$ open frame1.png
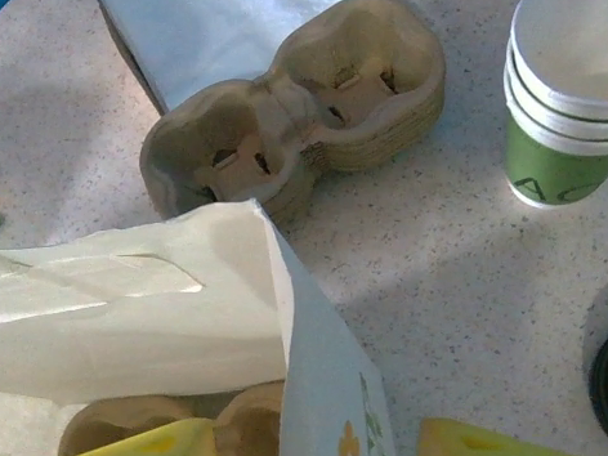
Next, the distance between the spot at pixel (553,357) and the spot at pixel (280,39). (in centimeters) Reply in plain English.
In the real scene, the spot at pixel (553,357) and the spot at pixel (280,39) are separated by 31.4 cm, point to point.

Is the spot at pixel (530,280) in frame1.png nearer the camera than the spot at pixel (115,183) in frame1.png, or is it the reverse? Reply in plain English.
When the spot at pixel (530,280) in frame1.png and the spot at pixel (115,183) in frame1.png are compared by distance to the camera, the closer is the spot at pixel (530,280) in frame1.png.

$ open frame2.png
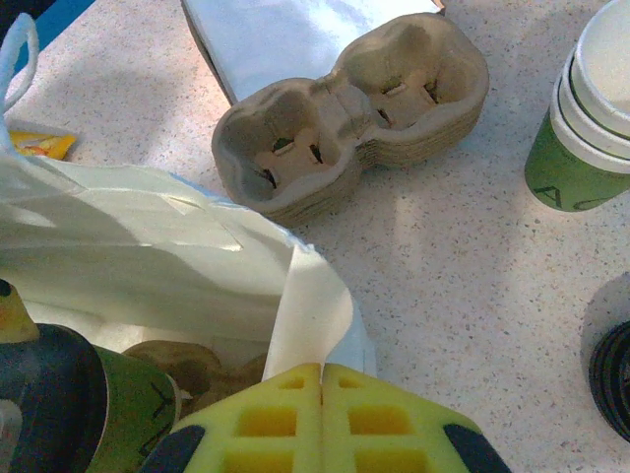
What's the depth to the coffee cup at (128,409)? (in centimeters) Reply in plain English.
The depth of the coffee cup at (128,409) is 19.3 cm.

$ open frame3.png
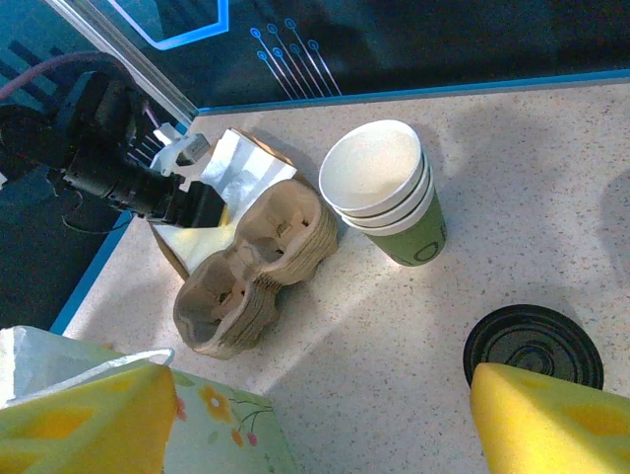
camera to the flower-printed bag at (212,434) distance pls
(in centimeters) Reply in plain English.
Relative to the camera, the flower-printed bag at (212,434) sits at a depth of 29.8 cm.

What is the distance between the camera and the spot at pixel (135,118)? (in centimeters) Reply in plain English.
The spot at pixel (135,118) appears at a camera distance of 43.7 cm.

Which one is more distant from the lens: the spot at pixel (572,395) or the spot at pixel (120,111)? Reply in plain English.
Looking at the spot at pixel (572,395) and the spot at pixel (120,111), the one further back is the spot at pixel (120,111).

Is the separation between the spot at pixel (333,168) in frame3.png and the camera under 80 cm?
yep

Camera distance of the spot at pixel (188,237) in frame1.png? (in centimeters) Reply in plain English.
The z-distance from the camera to the spot at pixel (188,237) in frame1.png is 12.3 cm.

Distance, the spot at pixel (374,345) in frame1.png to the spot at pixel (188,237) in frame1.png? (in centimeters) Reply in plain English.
The 3D distance between the spot at pixel (374,345) in frame1.png and the spot at pixel (188,237) in frame1.png comes to 24.9 cm.

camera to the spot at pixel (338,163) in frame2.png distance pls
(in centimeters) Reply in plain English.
The depth of the spot at pixel (338,163) in frame2.png is 27.9 cm.

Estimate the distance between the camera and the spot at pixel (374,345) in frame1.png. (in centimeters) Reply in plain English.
In camera coordinates, the spot at pixel (374,345) in frame1.png has a depth of 34.6 cm.

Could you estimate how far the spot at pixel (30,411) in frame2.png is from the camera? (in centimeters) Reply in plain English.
The distance from the camera to the spot at pixel (30,411) in frame2.png is 15.2 cm.

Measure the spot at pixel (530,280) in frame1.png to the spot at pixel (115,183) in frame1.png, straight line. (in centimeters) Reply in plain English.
The 3D distance between the spot at pixel (530,280) in frame1.png and the spot at pixel (115,183) in frame1.png comes to 35.0 cm.

